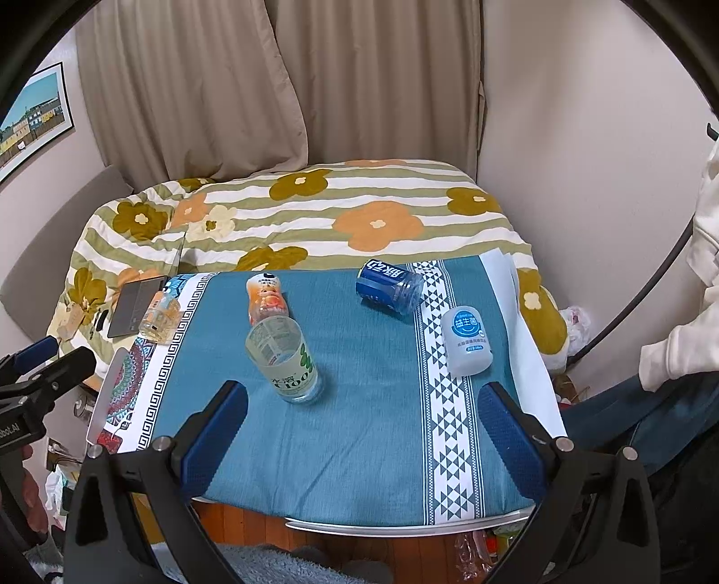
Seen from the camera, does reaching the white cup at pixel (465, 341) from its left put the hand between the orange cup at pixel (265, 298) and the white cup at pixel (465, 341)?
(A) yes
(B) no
A
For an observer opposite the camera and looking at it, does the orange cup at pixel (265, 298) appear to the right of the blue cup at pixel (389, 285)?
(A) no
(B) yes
B
